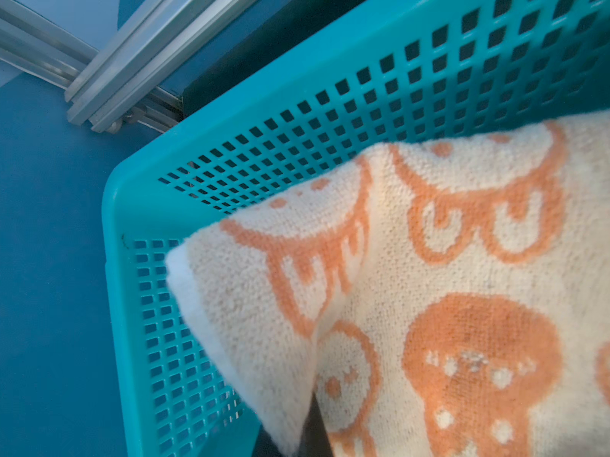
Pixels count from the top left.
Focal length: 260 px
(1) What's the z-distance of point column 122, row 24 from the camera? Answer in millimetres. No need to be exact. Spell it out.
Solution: Two hundred twenty-nine millimetres
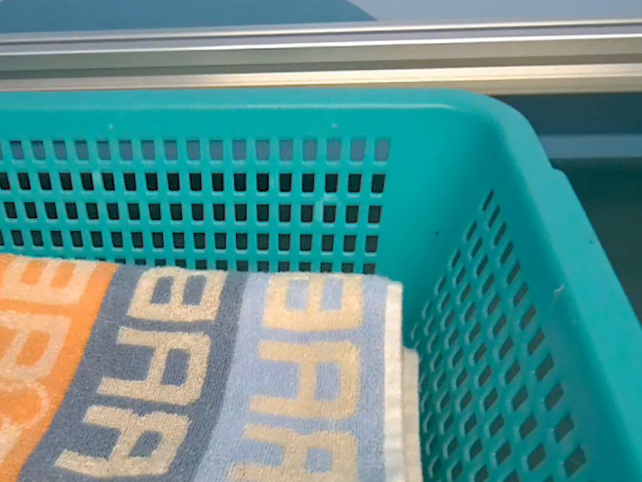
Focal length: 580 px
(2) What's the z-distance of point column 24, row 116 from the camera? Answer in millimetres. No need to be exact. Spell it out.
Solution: Two hundred sixty-three millimetres
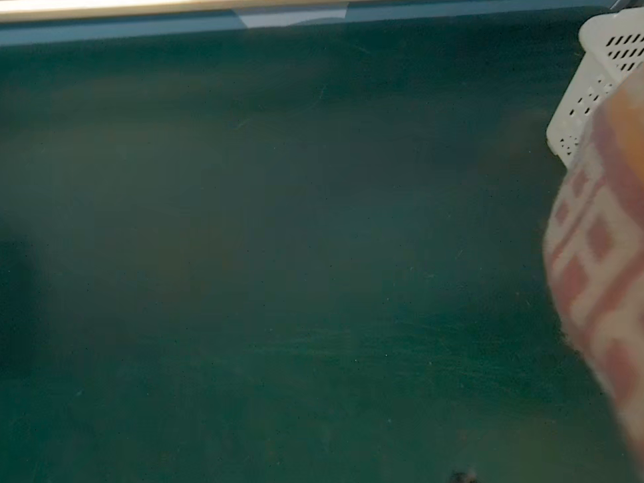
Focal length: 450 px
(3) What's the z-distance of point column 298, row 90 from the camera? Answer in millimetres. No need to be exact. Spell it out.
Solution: Four hundred forty-six millimetres
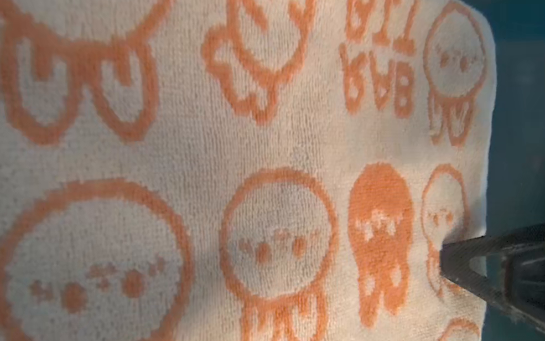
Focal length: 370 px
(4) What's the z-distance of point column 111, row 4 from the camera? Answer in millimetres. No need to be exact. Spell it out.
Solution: Ninety-five millimetres
